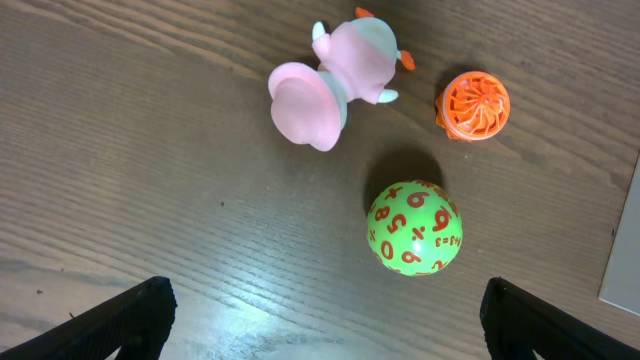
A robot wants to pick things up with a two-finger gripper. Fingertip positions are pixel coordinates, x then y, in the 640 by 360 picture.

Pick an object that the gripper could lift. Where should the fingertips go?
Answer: [[447, 68], [483, 151]]

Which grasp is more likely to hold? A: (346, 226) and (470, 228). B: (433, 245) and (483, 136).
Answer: A

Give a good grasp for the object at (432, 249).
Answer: [[385, 281], [433, 168]]

